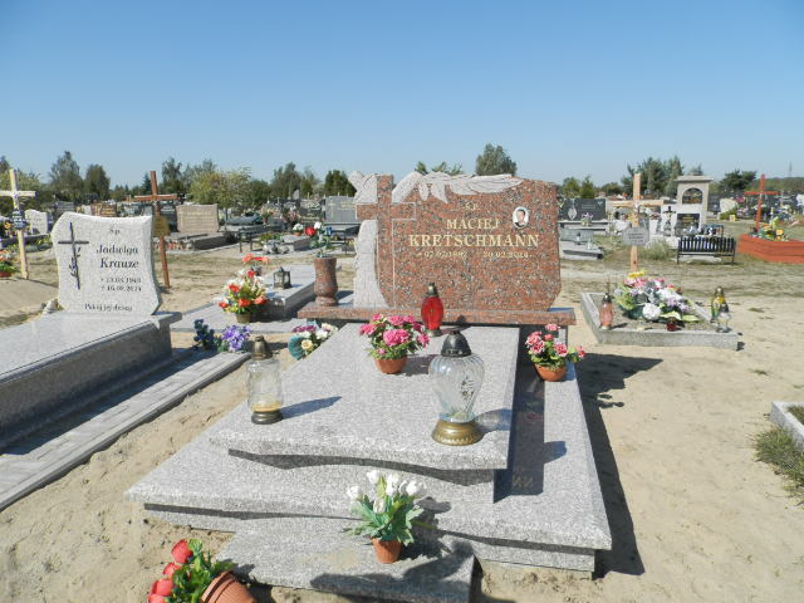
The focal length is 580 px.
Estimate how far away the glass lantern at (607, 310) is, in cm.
442.0
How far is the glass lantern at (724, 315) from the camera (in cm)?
426.2
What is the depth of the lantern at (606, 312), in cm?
442.0
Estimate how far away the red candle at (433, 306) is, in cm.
358.7
